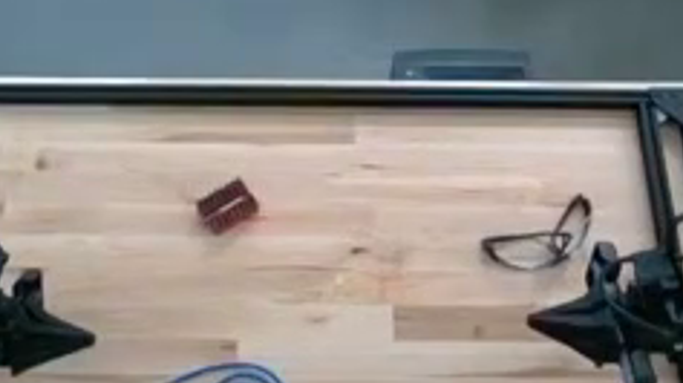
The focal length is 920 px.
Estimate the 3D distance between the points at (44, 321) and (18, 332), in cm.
3.3
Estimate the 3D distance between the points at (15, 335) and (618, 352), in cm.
56.1
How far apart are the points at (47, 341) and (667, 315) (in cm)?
56.7
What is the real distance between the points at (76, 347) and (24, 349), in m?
0.05
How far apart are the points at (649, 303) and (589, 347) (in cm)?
7.8
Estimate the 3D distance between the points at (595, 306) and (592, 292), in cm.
1.4
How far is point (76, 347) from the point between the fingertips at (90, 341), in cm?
1.5
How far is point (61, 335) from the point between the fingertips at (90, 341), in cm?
2.9
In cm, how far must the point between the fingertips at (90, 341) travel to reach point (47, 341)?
4.0
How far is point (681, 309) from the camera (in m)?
0.81
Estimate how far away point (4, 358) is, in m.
0.85
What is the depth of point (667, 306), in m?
0.81
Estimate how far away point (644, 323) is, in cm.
84.4
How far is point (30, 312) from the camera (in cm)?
88.0
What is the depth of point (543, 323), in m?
0.88
